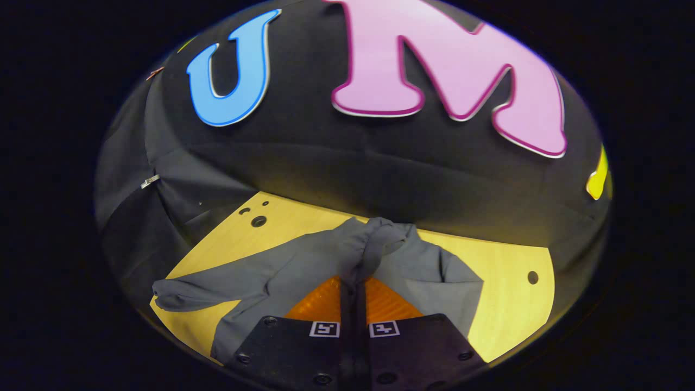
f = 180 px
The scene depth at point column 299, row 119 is 24.5 centimeters.
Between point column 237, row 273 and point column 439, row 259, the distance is 47.5 centimeters.
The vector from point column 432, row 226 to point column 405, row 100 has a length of 34.0 centimeters.
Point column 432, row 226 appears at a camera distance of 39.5 centimeters.
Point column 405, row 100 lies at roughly 16.8 centimeters from the camera.
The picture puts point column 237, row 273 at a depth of 32.2 centimeters.
